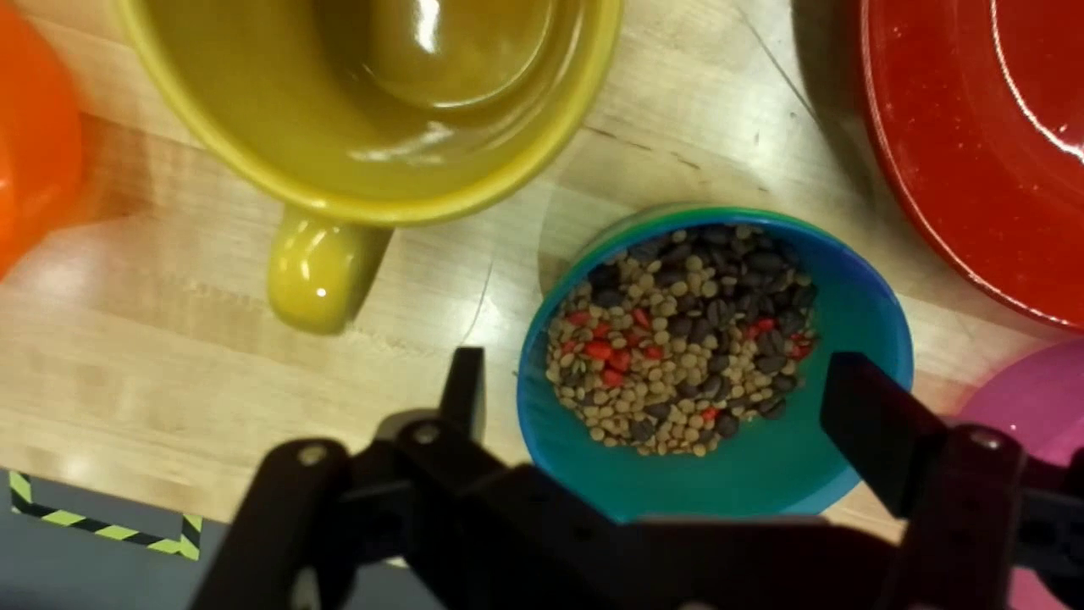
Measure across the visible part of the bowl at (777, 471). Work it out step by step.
True size ≈ 12.0 cm
Edge pixels: (519, 367), (912, 353)
Size in the image = √((912 − 519)² + (367 − 353)²) = 393 px
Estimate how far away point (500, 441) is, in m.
0.27
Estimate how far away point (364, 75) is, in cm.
19.6
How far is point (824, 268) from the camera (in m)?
0.20
